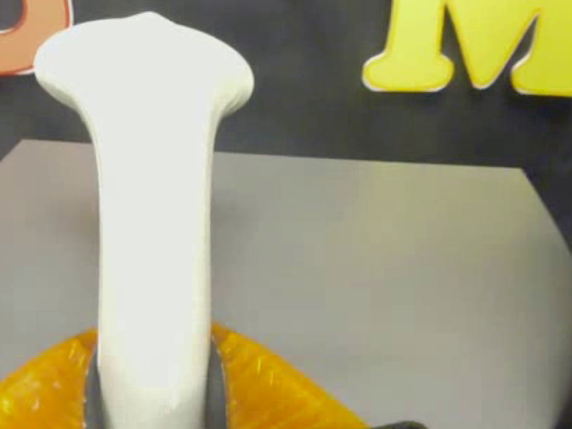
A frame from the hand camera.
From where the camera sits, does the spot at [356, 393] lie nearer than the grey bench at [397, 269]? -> yes
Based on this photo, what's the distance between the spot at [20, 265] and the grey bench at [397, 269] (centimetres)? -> About 24.1 cm.
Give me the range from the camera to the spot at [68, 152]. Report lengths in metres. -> Maybe 0.359 m.
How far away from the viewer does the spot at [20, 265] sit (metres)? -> 0.250 m.
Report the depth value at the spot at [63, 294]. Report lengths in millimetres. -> 240 mm or so.
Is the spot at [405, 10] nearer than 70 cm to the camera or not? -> yes
